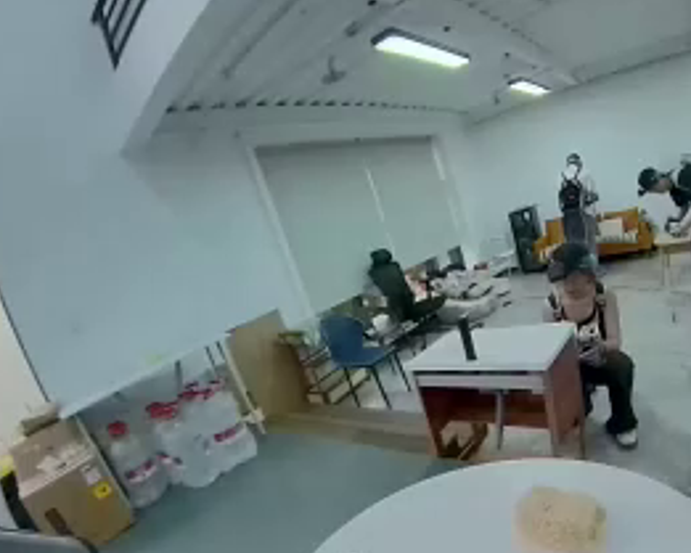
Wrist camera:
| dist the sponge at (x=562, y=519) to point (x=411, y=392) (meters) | 2.94 |
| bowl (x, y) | No bowl visible |
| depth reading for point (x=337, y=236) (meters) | 4.45 |
